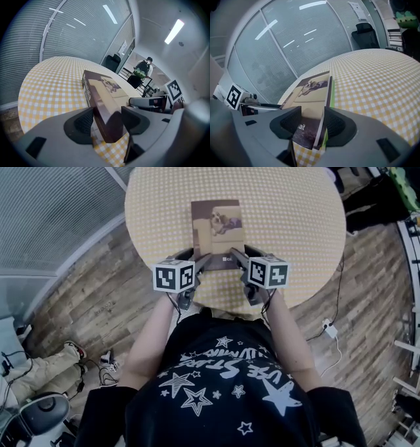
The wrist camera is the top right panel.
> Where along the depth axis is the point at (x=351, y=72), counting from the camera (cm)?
about 24 cm
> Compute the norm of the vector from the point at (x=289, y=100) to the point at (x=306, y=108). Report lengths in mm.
about 69 mm
